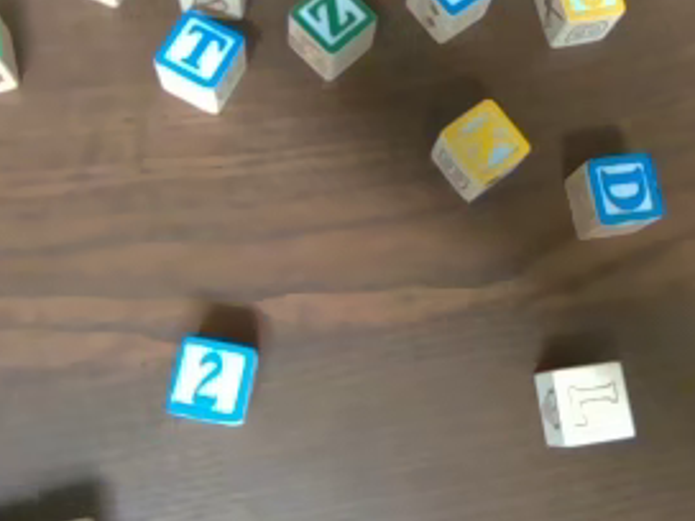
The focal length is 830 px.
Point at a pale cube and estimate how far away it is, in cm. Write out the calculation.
Location: (586, 402)
Edges: (578, 367), (591, 442)
Apparent span = sqrt((591 - 578)^2 + (442 - 367)^2) = 76 px
Actual span: about 3.0 cm
Depth = focal length * actual span / apparent span = 830 * 3.0 / 76 = 32.8 cm
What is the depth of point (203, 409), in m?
0.320
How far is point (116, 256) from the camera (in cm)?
36.5
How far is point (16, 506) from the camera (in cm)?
33.0
